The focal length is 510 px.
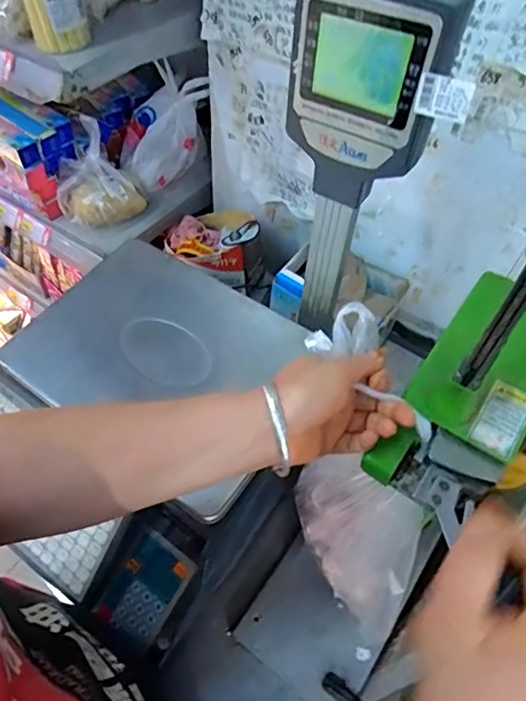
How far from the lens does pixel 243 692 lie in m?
0.56

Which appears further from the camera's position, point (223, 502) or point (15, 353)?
point (15, 353)

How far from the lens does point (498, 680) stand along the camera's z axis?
265mm

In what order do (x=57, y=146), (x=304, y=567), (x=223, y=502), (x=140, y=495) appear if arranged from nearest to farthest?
(x=140, y=495) < (x=223, y=502) < (x=304, y=567) < (x=57, y=146)

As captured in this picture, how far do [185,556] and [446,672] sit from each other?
13.15 inches

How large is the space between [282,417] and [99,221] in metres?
0.62

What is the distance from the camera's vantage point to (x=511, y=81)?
1.790ft

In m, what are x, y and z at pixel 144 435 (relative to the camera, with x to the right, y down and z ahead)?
(-0.086, 0.060, 0.354)

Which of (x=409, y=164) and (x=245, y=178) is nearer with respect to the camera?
(x=409, y=164)

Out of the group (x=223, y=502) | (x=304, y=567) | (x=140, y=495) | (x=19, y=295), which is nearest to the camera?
(x=140, y=495)

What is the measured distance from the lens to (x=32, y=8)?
1.924 ft

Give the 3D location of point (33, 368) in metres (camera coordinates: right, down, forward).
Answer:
(-0.290, 0.023, 0.605)

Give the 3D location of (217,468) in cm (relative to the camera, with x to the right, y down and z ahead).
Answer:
(-3.6, 8.6, 37.3)

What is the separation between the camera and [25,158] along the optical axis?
0.76 m

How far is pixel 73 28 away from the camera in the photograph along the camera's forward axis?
23.62 inches

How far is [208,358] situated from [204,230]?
0.32 meters

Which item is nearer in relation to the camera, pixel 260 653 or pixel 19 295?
pixel 260 653

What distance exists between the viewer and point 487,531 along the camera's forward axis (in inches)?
11.35

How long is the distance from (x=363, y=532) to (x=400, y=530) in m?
0.04

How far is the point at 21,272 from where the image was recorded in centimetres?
122.9

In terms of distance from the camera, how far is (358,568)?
1.707 ft

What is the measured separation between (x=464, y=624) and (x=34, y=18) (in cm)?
75.5

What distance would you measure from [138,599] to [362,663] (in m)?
0.25
